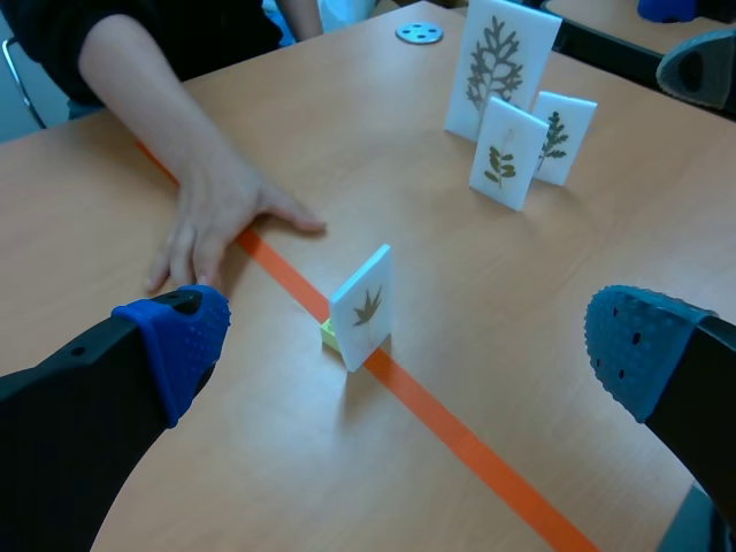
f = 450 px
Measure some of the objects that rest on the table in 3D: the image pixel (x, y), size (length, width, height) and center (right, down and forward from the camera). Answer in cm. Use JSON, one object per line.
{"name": "white card with leaf", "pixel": [361, 314], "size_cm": [5.8, 1.8, 8.7], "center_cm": [-0.1, 3.2, 31.5]}

